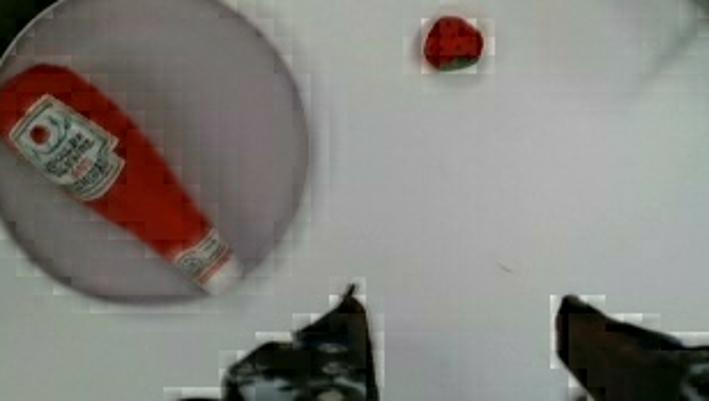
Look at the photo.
Can you tell if point (401, 24) is more than 40 centimeters away from the camera? Write 1 for yes and 0 for no. Answer: 1
what depth is point (72, 153) at
Give it in cm. Answer: I'd estimate 47 centimeters.
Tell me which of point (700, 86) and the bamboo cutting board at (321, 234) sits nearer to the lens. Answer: I can't see the bamboo cutting board here.
In three-dimensional space, how far apart are point (65, 379) and the small red toy strawberry at (452, 42)? Give it in cm. Answer: 40 centimeters
Can you tell how far the round grey plate at (258, 100) is from the camera? Give it in cm. Answer: Its depth is about 53 centimeters.
whats closer to the camera the red plastic ketchup bottle at (109, 173) or point (569, 42) Answer: The red plastic ketchup bottle at (109, 173) is closer.
